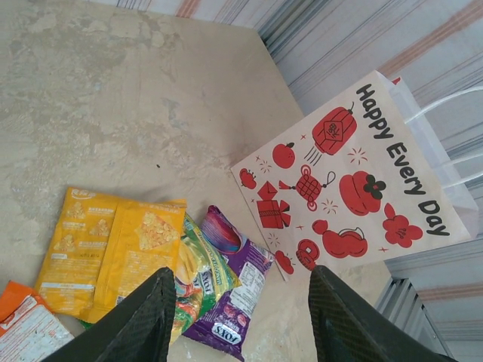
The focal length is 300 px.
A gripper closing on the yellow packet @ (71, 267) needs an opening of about 55 millimetres.
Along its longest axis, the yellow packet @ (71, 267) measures 121 millimetres.
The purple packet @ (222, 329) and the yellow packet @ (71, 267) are 189 millimetres apart.
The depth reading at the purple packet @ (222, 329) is 358 millimetres.
